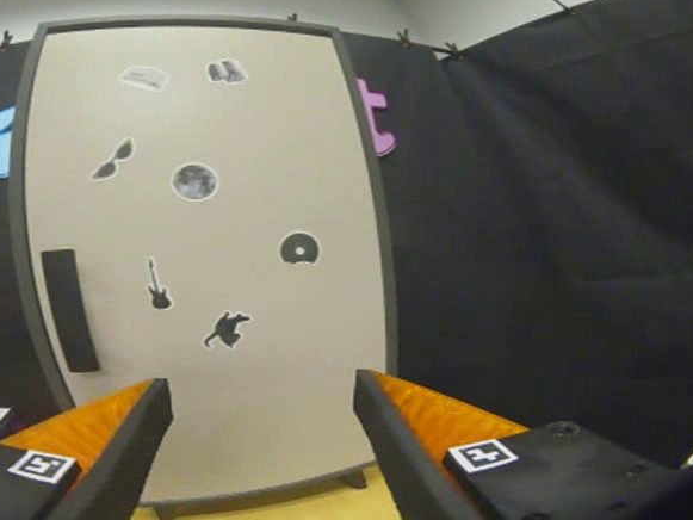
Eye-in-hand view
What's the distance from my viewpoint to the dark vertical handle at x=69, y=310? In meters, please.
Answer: Around 0.275m.
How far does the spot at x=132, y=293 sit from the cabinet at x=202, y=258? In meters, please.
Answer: approx 0.078m
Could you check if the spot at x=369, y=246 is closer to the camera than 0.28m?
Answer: no
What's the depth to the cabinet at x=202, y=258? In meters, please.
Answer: Depth: 0.358m.
